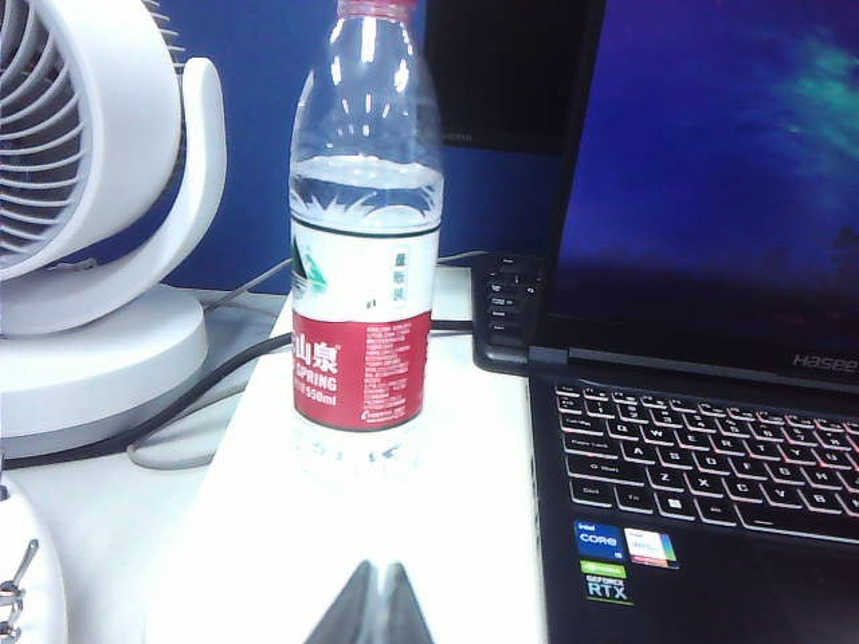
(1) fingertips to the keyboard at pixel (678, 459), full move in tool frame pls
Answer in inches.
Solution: The gripper should go 5.0 inches to the right, 5.1 inches down and 6.8 inches forward.
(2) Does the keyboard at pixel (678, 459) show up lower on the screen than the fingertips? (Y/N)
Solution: N.
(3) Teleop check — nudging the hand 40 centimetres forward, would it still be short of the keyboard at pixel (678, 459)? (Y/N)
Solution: N.
